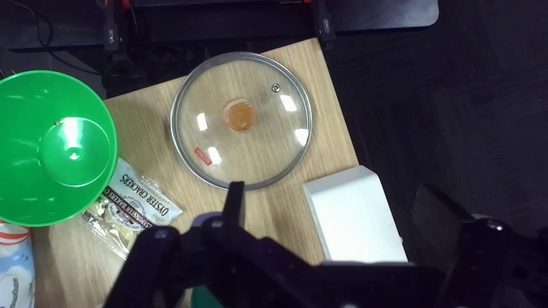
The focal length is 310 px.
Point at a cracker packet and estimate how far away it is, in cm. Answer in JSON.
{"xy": [132, 208], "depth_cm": 36.6}
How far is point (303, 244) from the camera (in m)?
0.39
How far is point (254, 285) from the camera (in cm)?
9.3
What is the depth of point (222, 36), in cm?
42.4
